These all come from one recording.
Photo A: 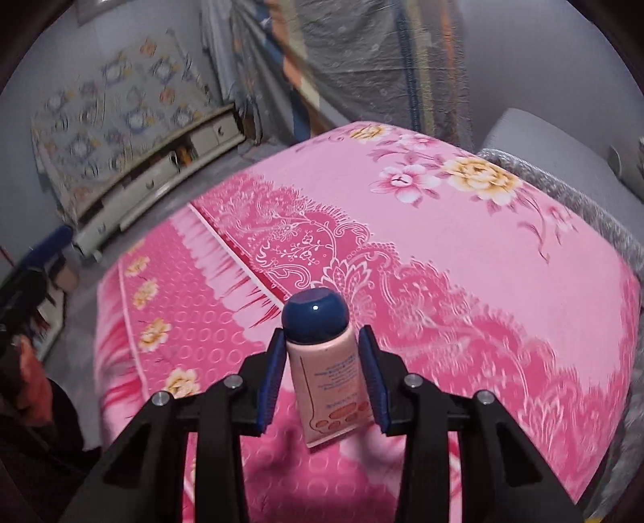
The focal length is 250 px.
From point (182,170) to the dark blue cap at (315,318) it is 2367 mm.
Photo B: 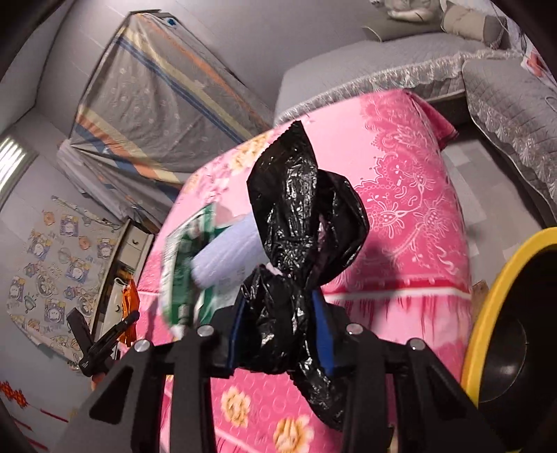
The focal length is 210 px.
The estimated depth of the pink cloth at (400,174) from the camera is 207 mm.
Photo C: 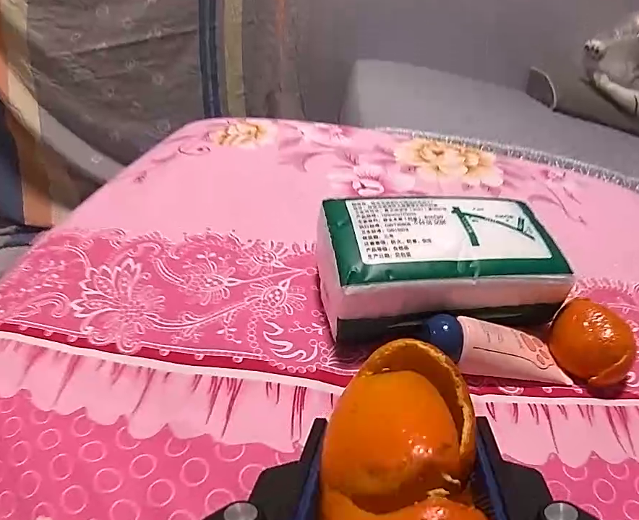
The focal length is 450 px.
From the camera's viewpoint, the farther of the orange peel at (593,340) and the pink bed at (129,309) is the pink bed.
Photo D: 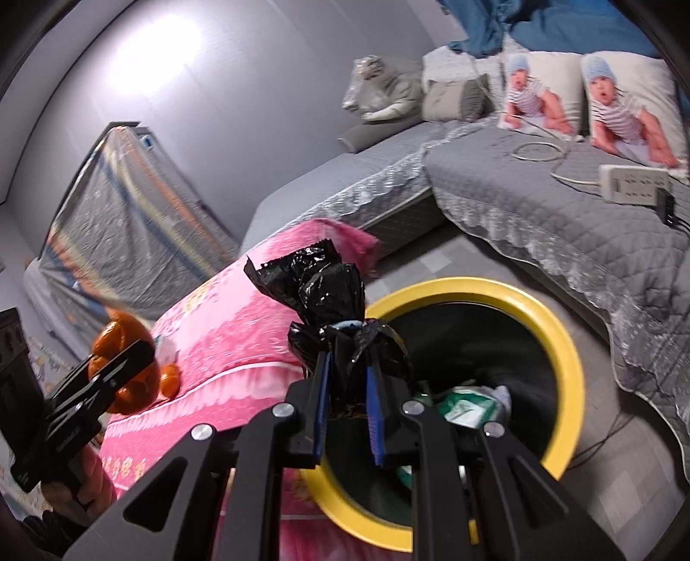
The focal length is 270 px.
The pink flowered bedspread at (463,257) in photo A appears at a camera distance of 230 mm.
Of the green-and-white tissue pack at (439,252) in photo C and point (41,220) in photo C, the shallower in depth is the green-and-white tissue pack at (439,252) in photo C.
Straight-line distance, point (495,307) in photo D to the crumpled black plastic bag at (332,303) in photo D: 188 mm.
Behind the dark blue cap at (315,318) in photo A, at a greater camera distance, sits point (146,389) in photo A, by 88 mm.
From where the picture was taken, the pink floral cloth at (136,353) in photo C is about 253 mm away.
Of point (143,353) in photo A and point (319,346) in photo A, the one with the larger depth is point (143,353) in photo A.
